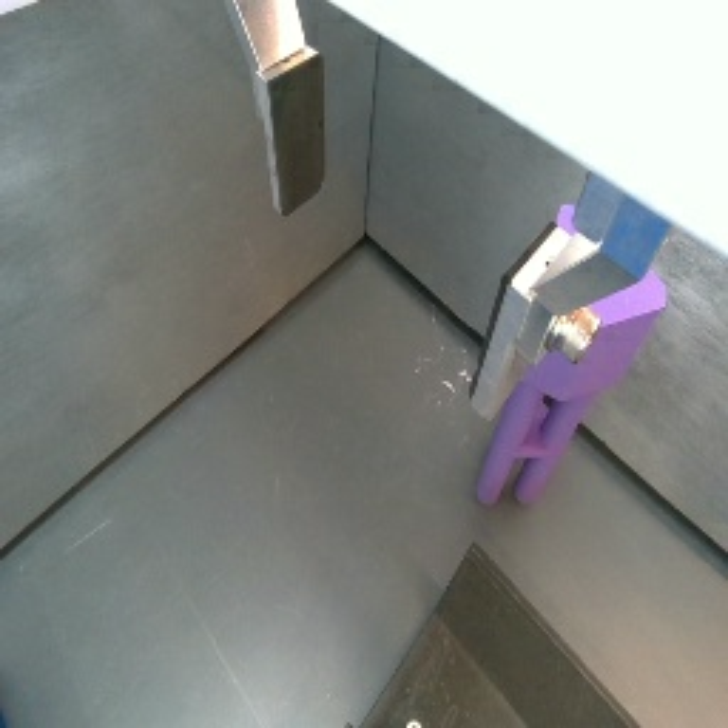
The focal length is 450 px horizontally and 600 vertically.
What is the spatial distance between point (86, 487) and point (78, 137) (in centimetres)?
17.6

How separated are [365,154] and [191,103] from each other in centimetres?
15.3

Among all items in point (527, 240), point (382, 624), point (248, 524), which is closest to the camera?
point (382, 624)

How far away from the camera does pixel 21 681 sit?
25.0 cm

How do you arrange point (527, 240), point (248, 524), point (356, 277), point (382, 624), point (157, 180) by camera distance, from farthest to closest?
point (356, 277), point (527, 240), point (157, 180), point (248, 524), point (382, 624)

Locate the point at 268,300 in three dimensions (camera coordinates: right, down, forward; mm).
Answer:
(-71, -41, 363)

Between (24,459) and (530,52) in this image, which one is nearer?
(530,52)

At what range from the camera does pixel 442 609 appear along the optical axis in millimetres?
259

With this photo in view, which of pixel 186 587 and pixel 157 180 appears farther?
pixel 157 180

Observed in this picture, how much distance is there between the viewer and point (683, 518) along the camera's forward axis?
0.296 m

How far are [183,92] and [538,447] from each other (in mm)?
304

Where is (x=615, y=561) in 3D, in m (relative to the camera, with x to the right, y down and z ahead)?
(0.167, 0.093, 0.283)

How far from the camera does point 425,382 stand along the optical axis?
34.6cm

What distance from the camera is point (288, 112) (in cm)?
13.1

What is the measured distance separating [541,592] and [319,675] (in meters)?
0.140

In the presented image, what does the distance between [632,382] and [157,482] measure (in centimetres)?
32.9

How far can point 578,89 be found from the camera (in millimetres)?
68

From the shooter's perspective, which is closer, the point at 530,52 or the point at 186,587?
the point at 530,52

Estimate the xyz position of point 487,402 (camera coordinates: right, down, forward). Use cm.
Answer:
(3.9, 0.8, 13.1)

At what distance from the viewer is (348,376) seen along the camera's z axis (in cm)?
34.8

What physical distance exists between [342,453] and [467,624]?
117mm

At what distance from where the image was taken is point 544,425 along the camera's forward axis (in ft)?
0.836

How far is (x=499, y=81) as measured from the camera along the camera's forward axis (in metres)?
0.075
